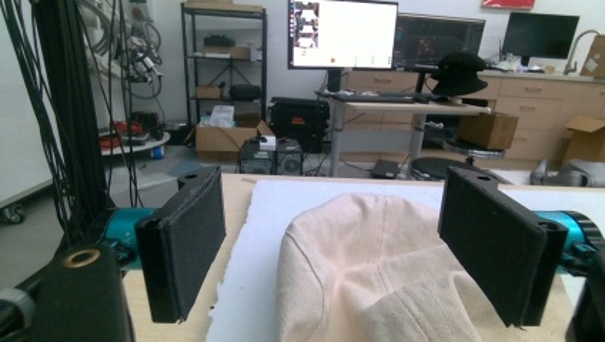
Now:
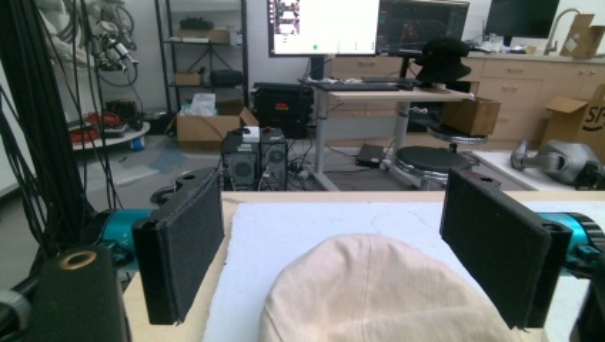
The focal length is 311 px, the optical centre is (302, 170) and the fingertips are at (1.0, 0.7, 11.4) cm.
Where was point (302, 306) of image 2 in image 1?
[321, 239]
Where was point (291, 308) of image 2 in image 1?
[311, 237]
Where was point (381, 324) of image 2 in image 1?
[396, 259]
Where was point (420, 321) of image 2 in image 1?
[434, 251]
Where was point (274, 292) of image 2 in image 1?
[296, 221]
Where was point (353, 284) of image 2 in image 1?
[369, 232]
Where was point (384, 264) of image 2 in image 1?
[399, 216]
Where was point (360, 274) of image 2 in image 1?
[376, 223]
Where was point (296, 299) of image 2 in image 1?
[315, 231]
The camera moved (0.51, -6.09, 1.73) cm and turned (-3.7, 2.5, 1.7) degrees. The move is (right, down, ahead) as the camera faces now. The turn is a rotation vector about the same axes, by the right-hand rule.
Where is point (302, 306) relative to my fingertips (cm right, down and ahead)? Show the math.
Same point in image 1: (321, 239)
Lens distortion: small
Without the rotation = (321, 239) rotated by (3.7, -2.5, -1.7) degrees = (309, 218)
Parallax in y = 218 - 306 = -88 px
Pixels from centre = 218 - 170 = 48 px
Depth = (focal length * move down - pixels from centre * move ahead) / parallax = (311 * (-6.09) - 48 * 1.73) / (-88) = (-1893.99 - 83.04) / (-88) = -1977.03 / (-88) = 22.5 cm
Right of the camera = (x - centre x) * depth / focal length = (302 - 302) * 22.5 / 311 = 0.0 cm
Down from the camera = (y - centre y) * depth / focal length = (306 - 170) * 22.5 / 311 = 9.8 cm
Offset = (right, down, depth) - fingertips = (0.0, 9.8, 22.5) - (1.0, 0.7, 11.4) = (-1.0, 9.1, 11.1) cm
Is that point where the fingertips would close? no
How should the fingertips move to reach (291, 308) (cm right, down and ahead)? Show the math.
Same point in image 1: (311, 237)
Lens distortion: small
Without the rotation = (311, 237) rotated by (3.7, -2.5, -1.7) degrees = (299, 216)
Parallax in y = 216 - 308 = -92 px
Pixels from centre = 216 - 170 = 46 px
Depth = (focal length * move down - pixels from centre * move ahead) / parallax = (311 * (-6.09) - 46 * 1.73) / (-92) = (-1893.99 - 79.58) / (-92) = -1973.57 / (-92) = 21.5 cm
Right of the camera = (x - centre x) * depth / focal length = (291 - 302) * 21.5 / 311 = -0.8 cm
Down from the camera = (y - centre y) * depth / focal length = (308 - 170) * 21.5 / 311 = 9.5 cm
Offset = (right, down, depth) - fingertips = (-0.8, 9.5, 21.5) - (1.0, 0.7, 11.4) = (-1.8, 8.8, 10.1) cm
Is that point where the fingertips would close? no
